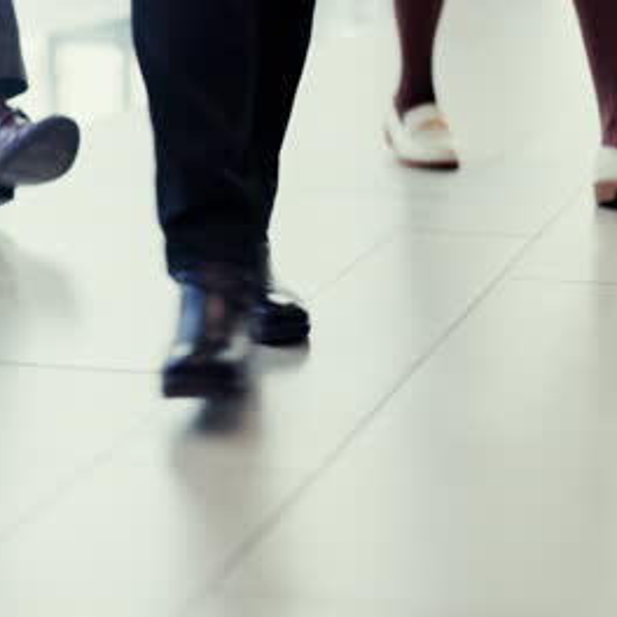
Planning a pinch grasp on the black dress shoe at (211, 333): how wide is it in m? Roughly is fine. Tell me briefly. About 0.1 metres across.
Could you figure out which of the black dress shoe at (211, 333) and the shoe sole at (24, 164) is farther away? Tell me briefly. the shoe sole
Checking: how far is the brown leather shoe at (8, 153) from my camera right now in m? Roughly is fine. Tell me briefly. It's 4.7 metres away.
